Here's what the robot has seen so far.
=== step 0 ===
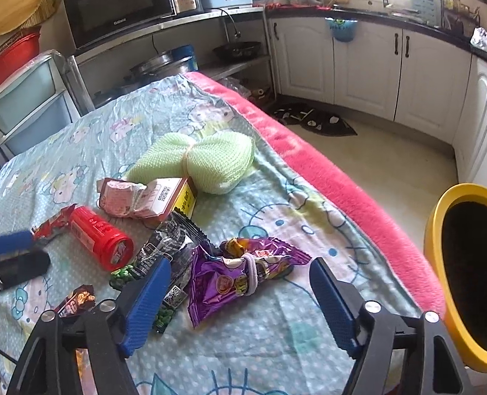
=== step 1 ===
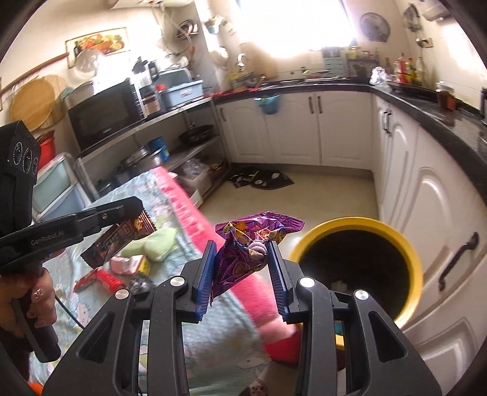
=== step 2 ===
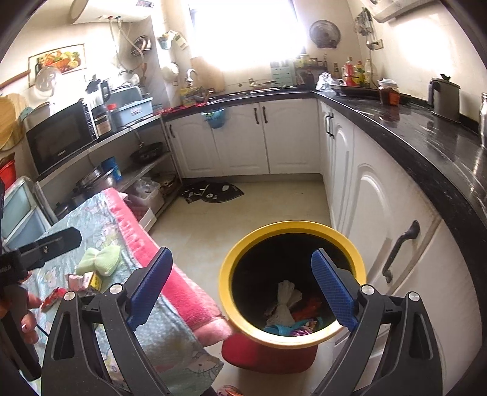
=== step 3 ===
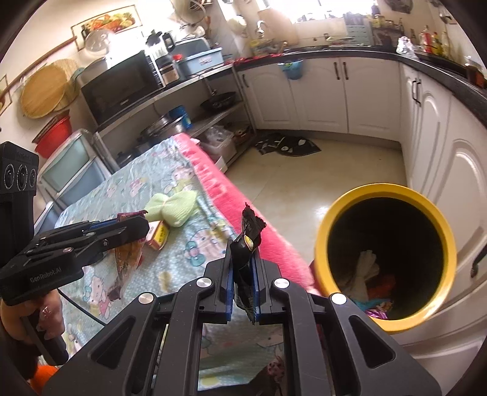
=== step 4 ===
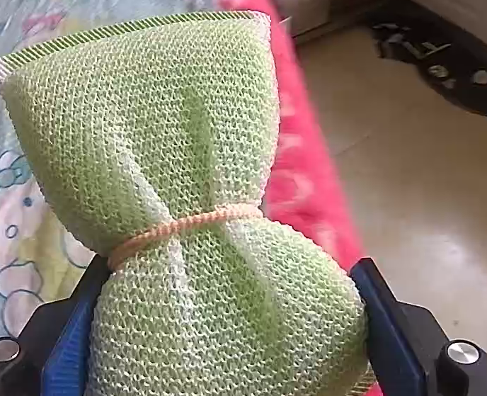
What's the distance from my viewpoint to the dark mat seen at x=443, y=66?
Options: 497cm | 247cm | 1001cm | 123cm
123cm
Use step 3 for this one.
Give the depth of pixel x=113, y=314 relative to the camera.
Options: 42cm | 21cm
21cm
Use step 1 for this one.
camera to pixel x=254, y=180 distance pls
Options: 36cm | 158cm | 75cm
158cm
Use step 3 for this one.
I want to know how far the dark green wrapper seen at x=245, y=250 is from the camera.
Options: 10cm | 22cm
10cm
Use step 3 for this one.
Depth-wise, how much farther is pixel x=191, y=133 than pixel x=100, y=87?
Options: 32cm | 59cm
59cm
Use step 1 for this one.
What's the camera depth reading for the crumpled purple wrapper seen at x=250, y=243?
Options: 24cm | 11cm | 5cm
11cm
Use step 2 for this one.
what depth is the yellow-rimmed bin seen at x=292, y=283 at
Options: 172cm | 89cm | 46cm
46cm
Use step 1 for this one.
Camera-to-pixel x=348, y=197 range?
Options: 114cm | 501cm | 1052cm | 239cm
114cm
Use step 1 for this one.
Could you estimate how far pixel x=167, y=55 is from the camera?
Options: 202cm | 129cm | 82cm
129cm
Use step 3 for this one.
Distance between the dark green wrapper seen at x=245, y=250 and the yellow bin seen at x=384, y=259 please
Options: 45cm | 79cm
45cm
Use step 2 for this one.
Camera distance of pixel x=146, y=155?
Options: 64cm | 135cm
135cm
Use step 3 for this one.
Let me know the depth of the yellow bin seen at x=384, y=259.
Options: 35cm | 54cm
35cm
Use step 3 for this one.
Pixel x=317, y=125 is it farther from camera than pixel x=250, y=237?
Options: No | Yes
Yes
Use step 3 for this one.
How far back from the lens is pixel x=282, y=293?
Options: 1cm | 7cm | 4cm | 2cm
7cm
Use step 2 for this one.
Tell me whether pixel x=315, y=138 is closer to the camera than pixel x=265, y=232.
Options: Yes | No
No
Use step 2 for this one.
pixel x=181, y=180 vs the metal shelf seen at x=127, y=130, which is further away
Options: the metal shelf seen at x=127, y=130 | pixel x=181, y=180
pixel x=181, y=180
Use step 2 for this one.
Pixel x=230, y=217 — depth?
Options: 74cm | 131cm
131cm
